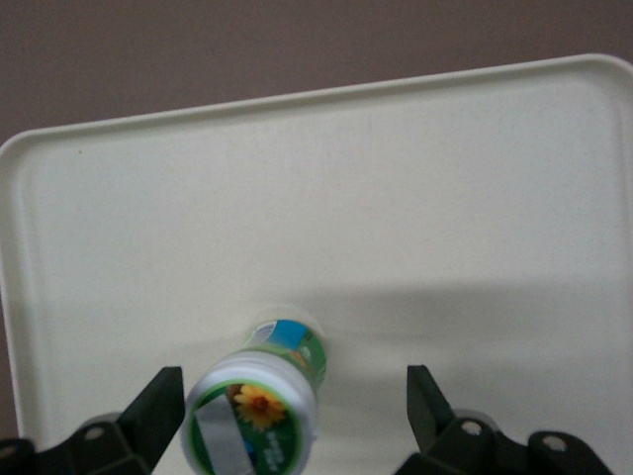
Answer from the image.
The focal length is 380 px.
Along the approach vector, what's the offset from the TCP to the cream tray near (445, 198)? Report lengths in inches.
2.9 in
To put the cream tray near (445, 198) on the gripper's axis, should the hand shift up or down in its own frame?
up
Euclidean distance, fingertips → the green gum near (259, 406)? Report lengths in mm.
20 mm
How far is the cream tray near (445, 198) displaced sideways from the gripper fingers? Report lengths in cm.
8.1 cm to the right
